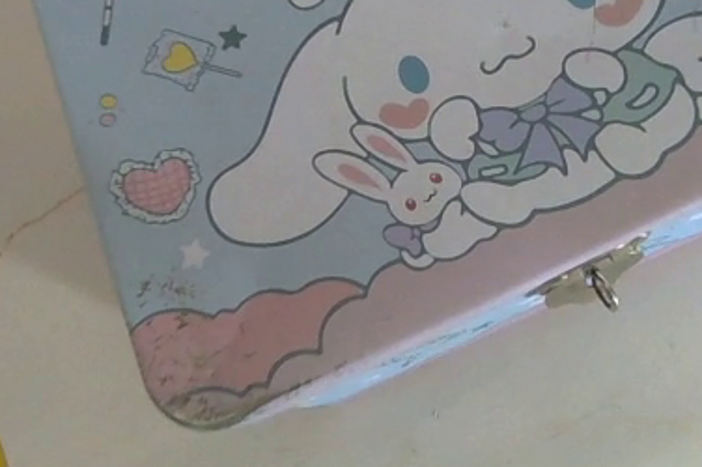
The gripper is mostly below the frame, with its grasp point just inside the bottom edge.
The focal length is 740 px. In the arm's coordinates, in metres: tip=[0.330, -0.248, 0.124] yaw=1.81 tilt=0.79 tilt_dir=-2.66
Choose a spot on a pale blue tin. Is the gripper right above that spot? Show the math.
Pale blue tin: at (506, 70)
Where the gripper would land: (467, 434)
Offset right in the image ≈ 0.019 m
Offset up in the image ≈ 0.065 m
Image right, in the arm's axes = (cos(yaw), sin(yaw)) = (cos(1.81), sin(1.81)) = (-0.237, 0.972)
Image up, in the arm's axes = (-sin(yaw), cos(yaw)) = (-0.972, -0.237)
Move = offset right × image right + offset up × image up = 0.019 × (-0.237, 0.972) + 0.065 × (-0.972, -0.237) = (-0.068, 0.003) m
New position = tip + move = (0.330, -0.248) + (-0.068, 0.003) = (0.262, -0.245) m
Length of the move = √((-0.068)² + 0.003²) = 0.068 m
Lined up (within 0.02 m)? 0.068 ≥ 0.02, so no
